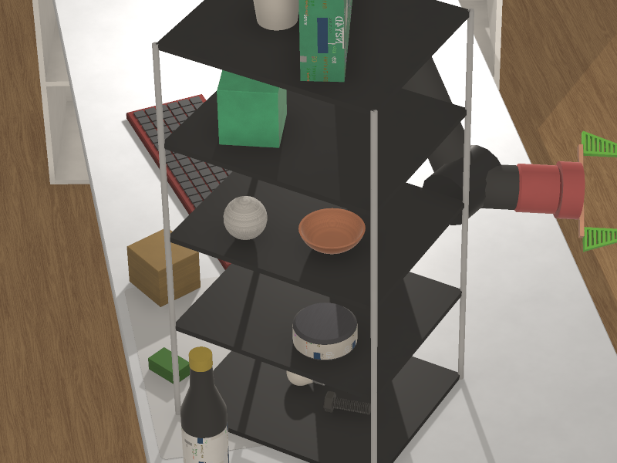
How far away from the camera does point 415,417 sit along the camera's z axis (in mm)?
3418

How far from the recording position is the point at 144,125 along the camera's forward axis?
3.96 m

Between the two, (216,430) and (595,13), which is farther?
(595,13)

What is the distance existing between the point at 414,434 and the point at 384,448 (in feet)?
0.18

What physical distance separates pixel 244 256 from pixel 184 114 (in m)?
0.80

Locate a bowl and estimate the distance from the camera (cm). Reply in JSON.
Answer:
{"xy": [332, 230], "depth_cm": 325.6}

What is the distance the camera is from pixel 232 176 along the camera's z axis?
3361 millimetres

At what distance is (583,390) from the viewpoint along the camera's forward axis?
3468mm

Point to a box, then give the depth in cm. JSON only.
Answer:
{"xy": [250, 112], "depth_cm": 312.6}

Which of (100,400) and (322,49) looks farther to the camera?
(100,400)

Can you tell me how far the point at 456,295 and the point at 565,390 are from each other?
220mm

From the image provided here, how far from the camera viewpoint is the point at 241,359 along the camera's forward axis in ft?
11.54

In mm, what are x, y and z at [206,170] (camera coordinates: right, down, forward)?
(-157, -93, 3864)

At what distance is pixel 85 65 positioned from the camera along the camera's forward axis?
13.563 ft

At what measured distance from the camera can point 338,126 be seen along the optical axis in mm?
3191

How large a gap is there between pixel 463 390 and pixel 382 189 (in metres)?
0.49

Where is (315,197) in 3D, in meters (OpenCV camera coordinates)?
(0.008, -0.042, 3.082)

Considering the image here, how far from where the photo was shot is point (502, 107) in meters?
4.02

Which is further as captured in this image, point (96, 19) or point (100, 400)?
point (100, 400)
